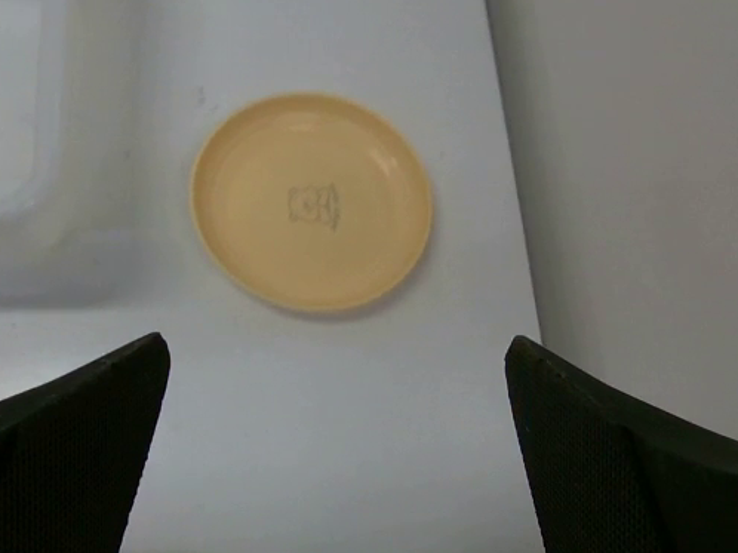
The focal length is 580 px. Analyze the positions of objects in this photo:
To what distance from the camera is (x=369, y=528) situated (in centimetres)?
42.3

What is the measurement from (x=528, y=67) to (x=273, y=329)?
0.360 meters

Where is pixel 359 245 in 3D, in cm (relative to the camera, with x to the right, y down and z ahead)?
(-0.8, -2.6, 48.9)

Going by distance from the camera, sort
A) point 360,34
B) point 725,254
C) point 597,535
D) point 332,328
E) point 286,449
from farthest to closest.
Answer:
point 360,34 > point 725,254 > point 332,328 > point 286,449 > point 597,535

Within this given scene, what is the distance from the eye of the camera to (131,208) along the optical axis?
18.19 inches

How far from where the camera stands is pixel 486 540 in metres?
0.437

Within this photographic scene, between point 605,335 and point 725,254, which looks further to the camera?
point 725,254

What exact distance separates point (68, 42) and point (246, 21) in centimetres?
21.7

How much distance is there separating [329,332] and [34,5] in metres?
0.388

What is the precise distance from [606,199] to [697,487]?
0.484m

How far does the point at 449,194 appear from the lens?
52.7cm

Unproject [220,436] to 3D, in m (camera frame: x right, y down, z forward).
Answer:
(-0.108, 0.116, 0.421)

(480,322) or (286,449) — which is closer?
(286,449)

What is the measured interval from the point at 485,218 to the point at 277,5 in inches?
11.32

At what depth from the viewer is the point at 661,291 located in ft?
1.607

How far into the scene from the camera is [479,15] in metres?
0.606

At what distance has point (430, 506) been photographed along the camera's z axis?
0.437m

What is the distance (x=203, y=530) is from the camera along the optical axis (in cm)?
40.0

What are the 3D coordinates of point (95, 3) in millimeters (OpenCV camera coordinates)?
(-248, -247, 515)

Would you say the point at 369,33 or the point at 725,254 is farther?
the point at 369,33

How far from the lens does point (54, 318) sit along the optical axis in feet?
1.385

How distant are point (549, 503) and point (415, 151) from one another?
16.92 inches

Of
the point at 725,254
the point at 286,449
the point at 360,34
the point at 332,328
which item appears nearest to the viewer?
the point at 286,449
